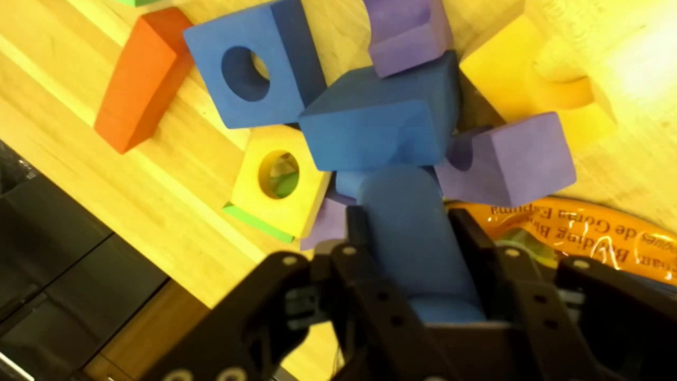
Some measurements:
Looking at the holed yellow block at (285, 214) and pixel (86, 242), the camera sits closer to the holed yellow block at (285, 214).
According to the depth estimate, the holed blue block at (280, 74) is 0.248 m from the camera.
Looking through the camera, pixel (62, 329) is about 1.852 m away.
